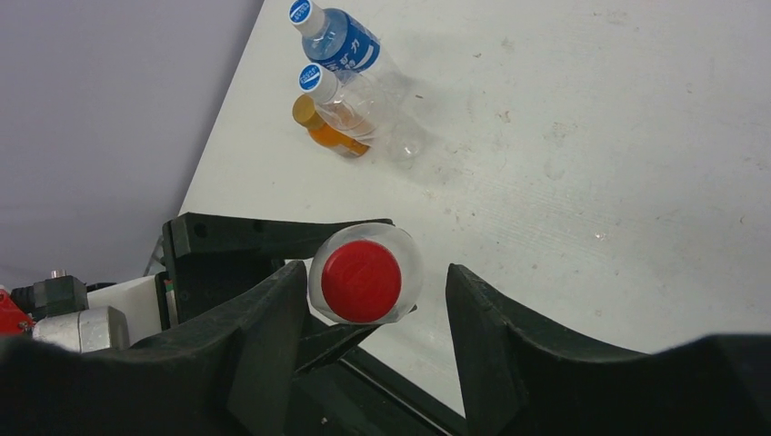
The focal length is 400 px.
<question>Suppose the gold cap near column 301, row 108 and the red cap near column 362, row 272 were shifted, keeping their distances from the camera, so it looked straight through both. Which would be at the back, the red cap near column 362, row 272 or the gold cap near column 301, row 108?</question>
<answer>the gold cap</answer>
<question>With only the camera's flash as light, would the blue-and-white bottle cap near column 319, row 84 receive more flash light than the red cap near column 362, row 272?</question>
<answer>no</answer>
